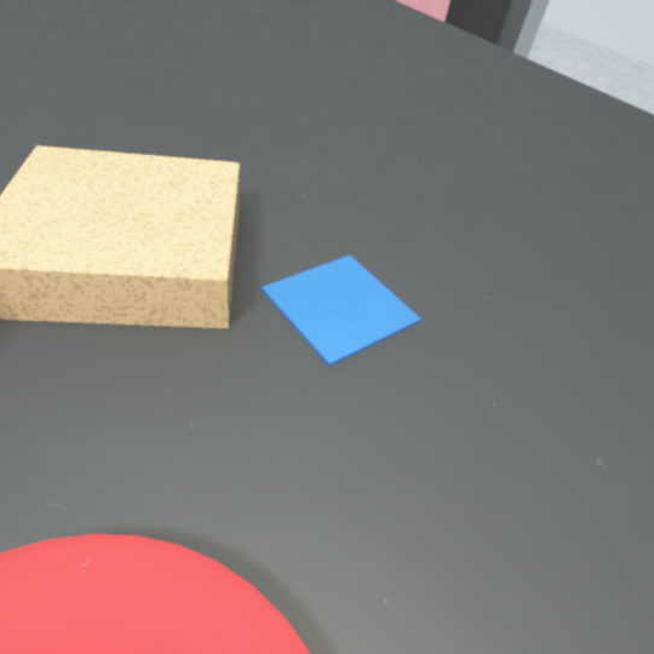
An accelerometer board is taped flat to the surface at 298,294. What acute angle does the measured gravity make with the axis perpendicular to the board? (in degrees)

0

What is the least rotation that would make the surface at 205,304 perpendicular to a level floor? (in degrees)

0

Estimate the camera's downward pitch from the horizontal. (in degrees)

45

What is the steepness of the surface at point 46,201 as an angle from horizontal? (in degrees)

0

